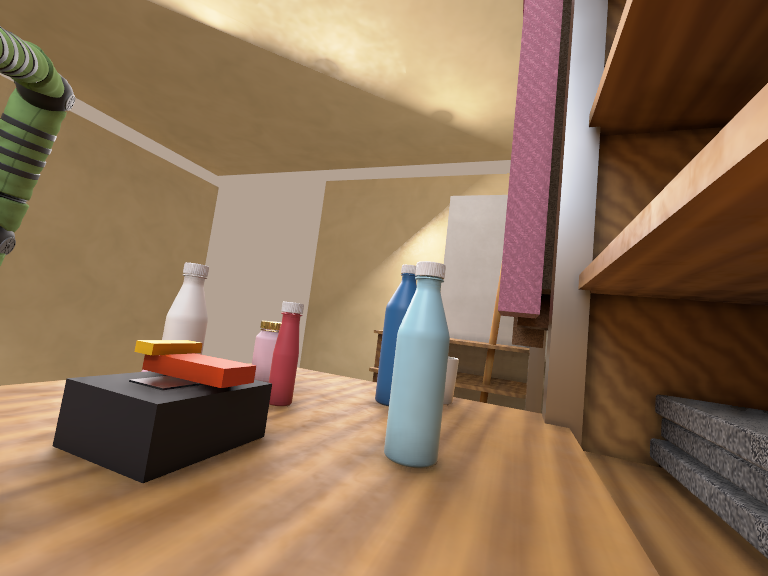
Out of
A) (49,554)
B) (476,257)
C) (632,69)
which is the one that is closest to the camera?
(49,554)

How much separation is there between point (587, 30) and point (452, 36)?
1.90m

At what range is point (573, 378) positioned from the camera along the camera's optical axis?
628mm

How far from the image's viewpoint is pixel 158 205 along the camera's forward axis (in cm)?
433.2

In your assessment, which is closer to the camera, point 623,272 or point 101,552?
point 101,552

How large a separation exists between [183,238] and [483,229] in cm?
417.2

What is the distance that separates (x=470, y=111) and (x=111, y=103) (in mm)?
3586

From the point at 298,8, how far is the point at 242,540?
277.2cm

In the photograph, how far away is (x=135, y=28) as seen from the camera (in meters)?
2.50

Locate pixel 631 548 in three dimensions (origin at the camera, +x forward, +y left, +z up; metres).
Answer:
(0.261, -0.186, -0.195)

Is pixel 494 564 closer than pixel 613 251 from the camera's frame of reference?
Yes

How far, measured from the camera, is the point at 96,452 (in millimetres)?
291

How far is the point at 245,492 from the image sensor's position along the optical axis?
27.3cm

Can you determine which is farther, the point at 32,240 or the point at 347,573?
the point at 32,240

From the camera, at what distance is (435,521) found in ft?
0.87

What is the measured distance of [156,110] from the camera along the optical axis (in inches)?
140.75

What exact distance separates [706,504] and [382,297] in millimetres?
3421

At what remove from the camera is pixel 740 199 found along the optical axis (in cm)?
22.2

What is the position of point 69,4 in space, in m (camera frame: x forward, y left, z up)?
(2.361, 2.137, 1.926)

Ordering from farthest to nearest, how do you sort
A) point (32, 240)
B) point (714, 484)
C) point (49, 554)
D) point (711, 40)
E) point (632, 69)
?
point (32, 240), point (632, 69), point (711, 40), point (714, 484), point (49, 554)

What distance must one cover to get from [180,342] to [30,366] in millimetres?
4328

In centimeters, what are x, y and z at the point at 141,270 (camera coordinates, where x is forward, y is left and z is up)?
(419.8, 292.9, 21.1)

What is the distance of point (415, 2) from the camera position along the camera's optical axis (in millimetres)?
2041
